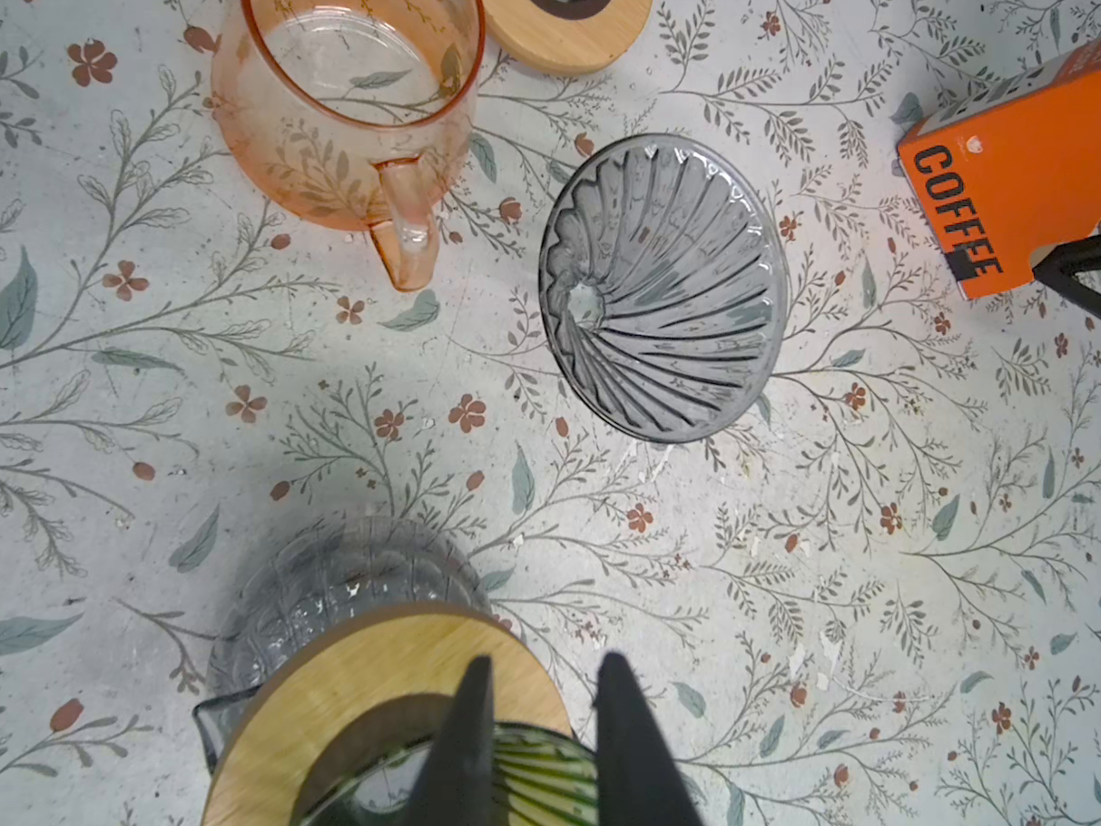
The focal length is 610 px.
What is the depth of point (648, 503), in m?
0.319
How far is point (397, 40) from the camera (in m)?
0.281
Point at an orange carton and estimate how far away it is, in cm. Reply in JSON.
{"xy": [1018, 162], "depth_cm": 34.9}
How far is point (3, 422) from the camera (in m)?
0.221
